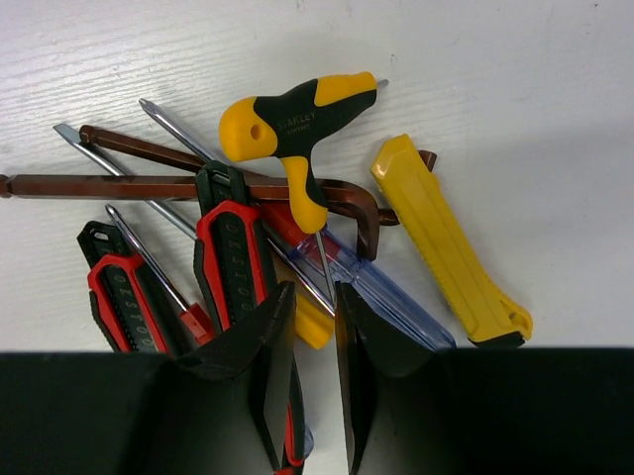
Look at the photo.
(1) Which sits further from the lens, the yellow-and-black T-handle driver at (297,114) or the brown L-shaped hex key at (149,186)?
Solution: the brown L-shaped hex key
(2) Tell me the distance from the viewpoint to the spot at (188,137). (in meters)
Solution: 0.18 metres
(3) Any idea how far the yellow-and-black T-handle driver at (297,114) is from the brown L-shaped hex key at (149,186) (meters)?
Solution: 0.08 metres
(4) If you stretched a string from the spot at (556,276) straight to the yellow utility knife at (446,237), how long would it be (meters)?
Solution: 0.07 metres
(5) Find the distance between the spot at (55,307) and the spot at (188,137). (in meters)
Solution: 0.11 metres
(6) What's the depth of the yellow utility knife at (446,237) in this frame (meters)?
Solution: 0.18 metres
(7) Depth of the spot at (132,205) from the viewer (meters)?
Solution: 0.19 metres
